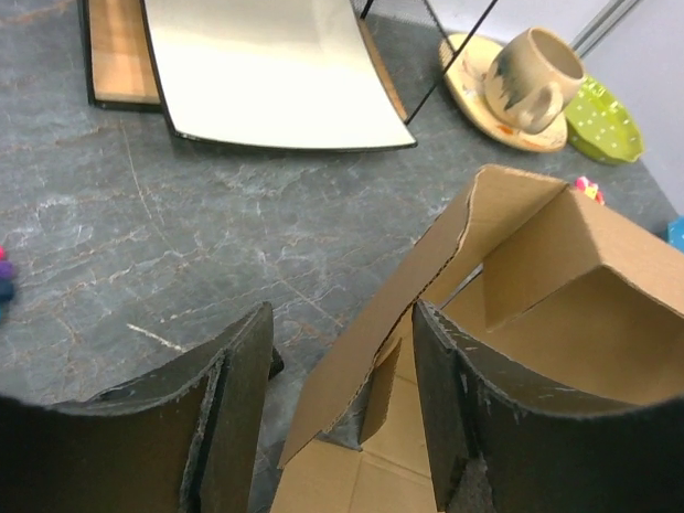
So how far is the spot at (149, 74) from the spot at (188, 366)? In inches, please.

12.7 inches.

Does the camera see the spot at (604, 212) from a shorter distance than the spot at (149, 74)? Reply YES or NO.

YES.

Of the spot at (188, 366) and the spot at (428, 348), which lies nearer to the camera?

The spot at (188, 366).

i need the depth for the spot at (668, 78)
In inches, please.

26.5 inches.

